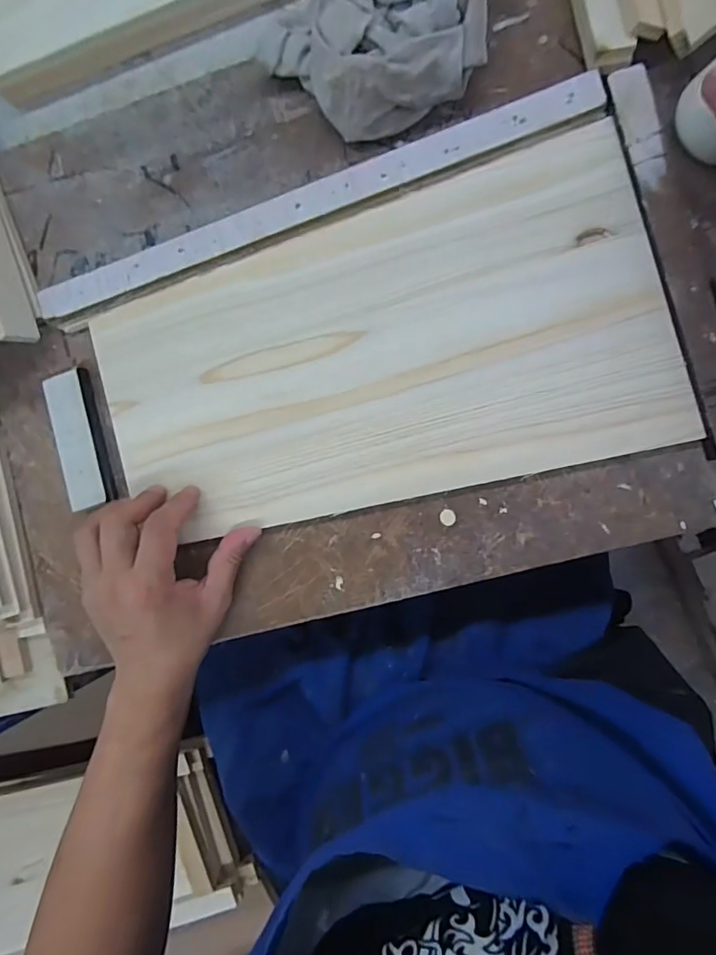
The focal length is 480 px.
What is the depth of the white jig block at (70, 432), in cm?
39.2
